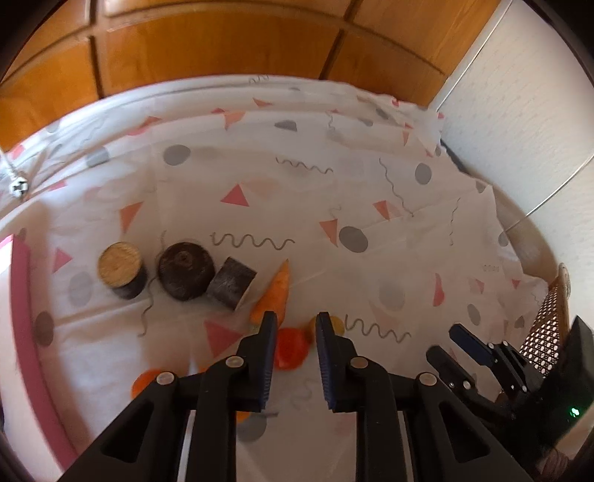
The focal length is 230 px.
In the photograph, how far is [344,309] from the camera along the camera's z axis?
0.584 feet

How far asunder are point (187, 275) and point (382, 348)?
0.162m

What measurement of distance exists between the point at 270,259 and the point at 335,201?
9.8 cm

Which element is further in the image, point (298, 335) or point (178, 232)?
point (178, 232)

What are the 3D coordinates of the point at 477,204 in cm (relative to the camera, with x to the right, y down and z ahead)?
(30.0, -6.8, 29.0)

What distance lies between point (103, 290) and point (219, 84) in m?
0.313

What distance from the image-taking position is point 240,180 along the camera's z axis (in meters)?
0.213

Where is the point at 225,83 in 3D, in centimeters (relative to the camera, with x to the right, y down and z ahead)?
(-10.7, -24.3, 27.5)

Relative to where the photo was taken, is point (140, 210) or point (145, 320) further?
point (140, 210)

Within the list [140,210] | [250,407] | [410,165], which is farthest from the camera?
[410,165]

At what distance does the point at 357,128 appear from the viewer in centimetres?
29.6

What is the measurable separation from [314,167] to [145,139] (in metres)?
0.193

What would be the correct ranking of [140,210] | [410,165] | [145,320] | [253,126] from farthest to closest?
[410,165] → [253,126] → [140,210] → [145,320]

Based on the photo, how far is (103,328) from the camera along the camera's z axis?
0.112 meters

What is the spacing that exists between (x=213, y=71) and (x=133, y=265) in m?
0.316

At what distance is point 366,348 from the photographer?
165 mm

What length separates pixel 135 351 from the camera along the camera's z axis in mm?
114

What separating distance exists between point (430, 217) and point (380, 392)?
276 mm

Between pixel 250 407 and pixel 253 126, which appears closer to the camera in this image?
pixel 250 407

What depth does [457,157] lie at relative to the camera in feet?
1.597

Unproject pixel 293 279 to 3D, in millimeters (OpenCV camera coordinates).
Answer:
(-3, 30, 179)

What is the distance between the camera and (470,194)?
28.5 cm

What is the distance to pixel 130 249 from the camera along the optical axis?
5.06 inches
